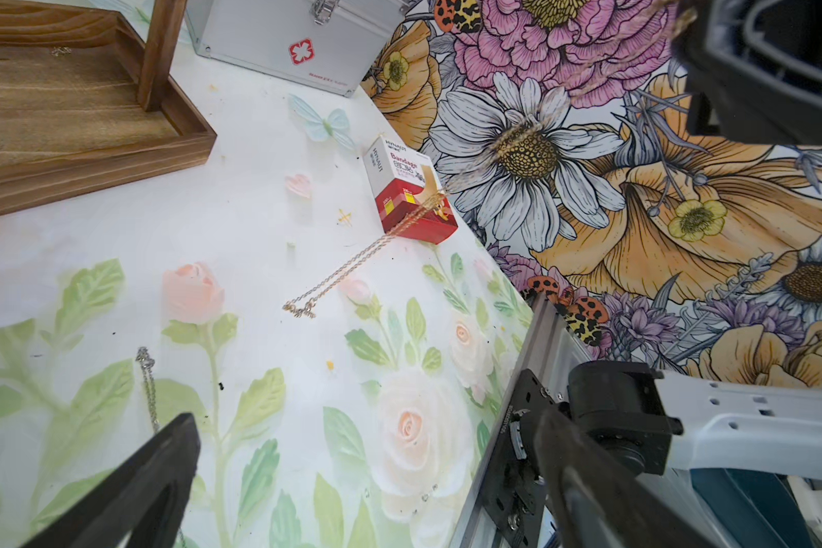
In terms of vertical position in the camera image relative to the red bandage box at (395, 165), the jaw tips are further down.
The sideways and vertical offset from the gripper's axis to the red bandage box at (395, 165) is 31 millimeters right and 44 millimeters down.
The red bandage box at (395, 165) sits 409 millimeters from the gripper's fingertips.
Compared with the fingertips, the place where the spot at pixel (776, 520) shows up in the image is lower.
